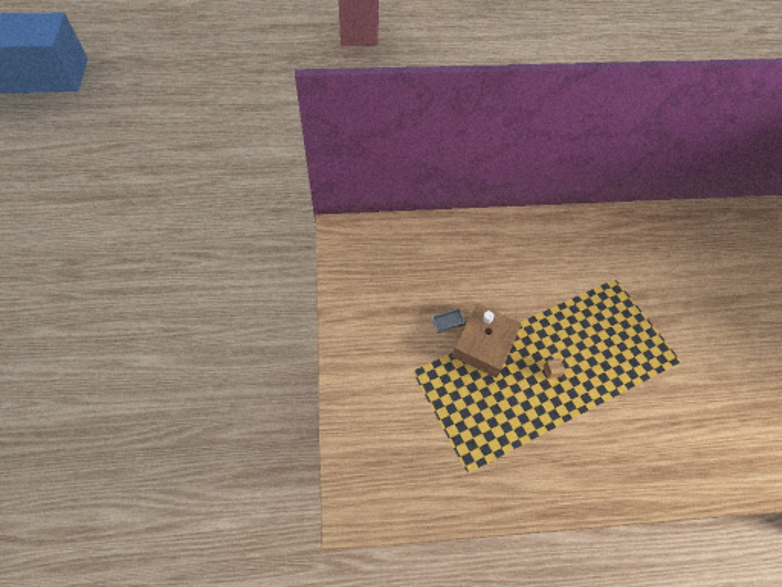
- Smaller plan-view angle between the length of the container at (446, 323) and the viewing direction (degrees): 68
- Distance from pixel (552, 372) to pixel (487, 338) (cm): 14.9
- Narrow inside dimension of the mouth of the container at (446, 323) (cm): 3.3
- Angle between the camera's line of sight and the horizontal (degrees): 60
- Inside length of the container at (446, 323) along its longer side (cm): 6.1
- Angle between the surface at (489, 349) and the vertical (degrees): 90
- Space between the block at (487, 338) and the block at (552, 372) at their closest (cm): 7.8
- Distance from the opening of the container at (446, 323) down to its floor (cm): 1.4
